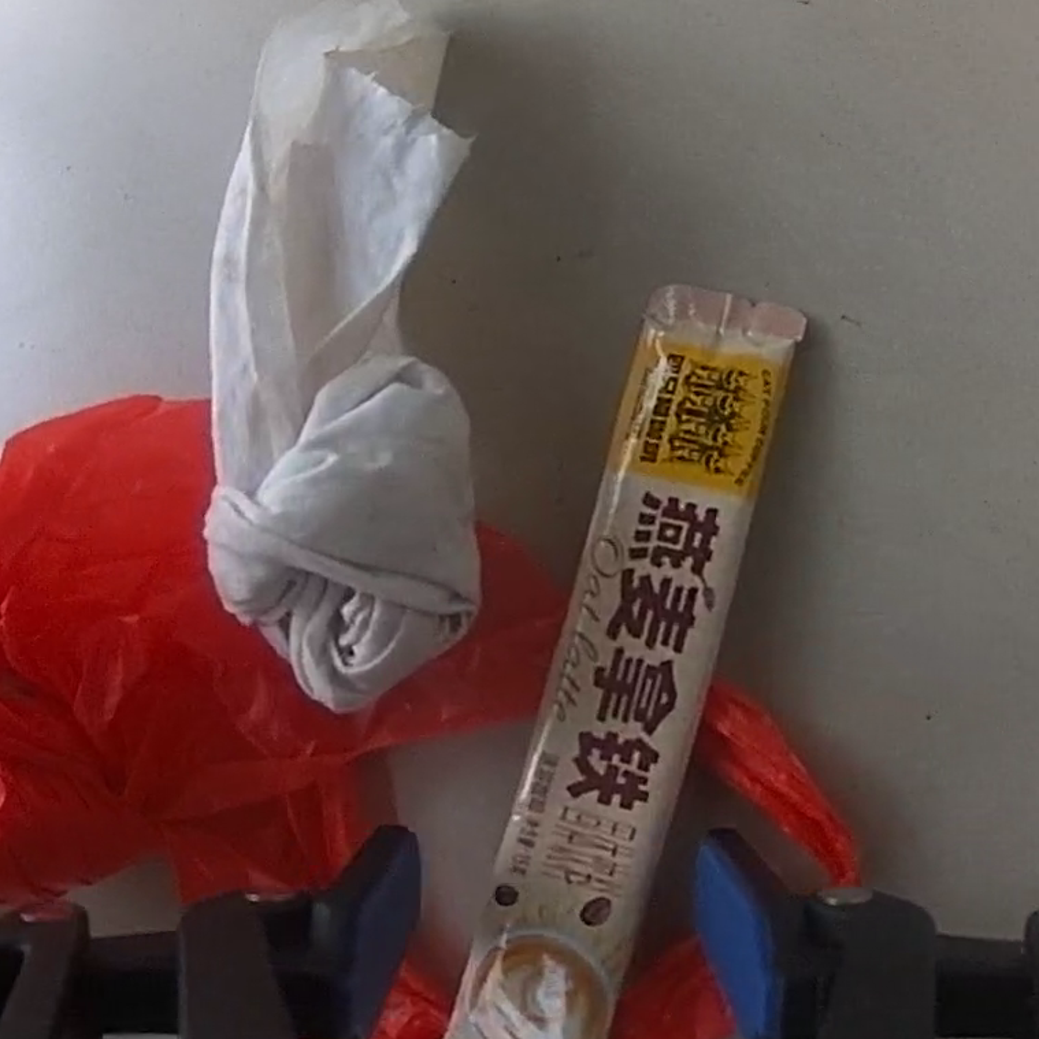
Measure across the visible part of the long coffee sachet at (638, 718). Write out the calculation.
Actual size ≈ 2.4 cm
Edges: (546, 692), (695, 734)
Size in pixels = √((695 - 546)² + (734 - 692)²) = 155 px
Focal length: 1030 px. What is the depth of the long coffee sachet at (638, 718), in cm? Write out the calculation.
Distance = focal length · actual size / size in pixels = 1030 · 2.4 / 155 = 15.9 cm
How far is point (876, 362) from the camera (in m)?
0.165
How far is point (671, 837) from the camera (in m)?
0.165
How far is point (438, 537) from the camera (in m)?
0.144
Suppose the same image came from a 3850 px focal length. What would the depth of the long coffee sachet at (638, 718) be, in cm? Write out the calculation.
Distance = focal length · actual size / size in pixels = 3850 · 2.4 / 155 = 59.6 cm
